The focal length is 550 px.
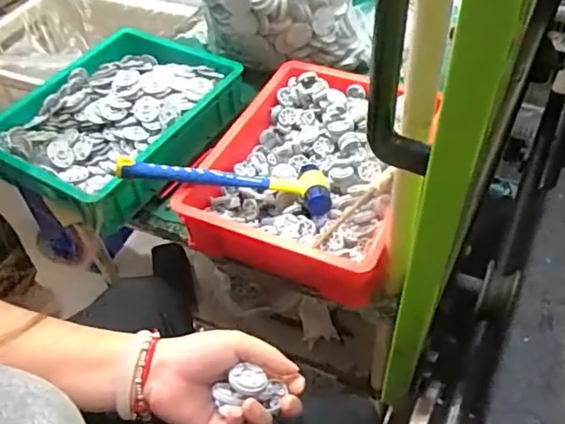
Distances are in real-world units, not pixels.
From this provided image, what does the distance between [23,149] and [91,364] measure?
1.614 feet

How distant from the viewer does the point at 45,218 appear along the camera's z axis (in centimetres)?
165.4

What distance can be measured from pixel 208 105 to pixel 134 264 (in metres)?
0.40

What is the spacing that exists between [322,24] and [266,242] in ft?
1.37

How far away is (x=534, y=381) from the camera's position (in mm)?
557

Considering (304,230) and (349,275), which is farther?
(304,230)

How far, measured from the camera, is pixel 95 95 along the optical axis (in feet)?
2.91

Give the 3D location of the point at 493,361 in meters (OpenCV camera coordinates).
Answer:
(0.201, 0.142, 0.528)

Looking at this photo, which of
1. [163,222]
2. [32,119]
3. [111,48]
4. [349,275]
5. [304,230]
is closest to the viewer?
[349,275]

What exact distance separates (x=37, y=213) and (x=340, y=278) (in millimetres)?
1295

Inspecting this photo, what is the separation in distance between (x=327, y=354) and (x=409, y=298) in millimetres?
514

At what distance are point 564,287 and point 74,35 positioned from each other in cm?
133.1

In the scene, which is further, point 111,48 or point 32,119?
point 111,48

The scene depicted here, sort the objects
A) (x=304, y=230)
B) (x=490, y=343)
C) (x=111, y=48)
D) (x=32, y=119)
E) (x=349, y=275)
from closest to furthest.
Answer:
(x=490, y=343), (x=349, y=275), (x=304, y=230), (x=32, y=119), (x=111, y=48)

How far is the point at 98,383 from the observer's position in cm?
42.0

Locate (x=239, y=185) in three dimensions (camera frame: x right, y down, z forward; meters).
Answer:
(-0.054, -0.034, 0.707)

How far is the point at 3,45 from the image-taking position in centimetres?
140.4

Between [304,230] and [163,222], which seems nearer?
[304,230]

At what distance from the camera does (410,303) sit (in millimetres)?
423

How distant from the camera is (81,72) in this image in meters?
0.92

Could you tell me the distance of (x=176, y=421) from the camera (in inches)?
16.80

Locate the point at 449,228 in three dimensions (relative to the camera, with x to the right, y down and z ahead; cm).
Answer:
(10.6, 1.1, 35.1)

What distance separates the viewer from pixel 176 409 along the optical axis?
1.389ft
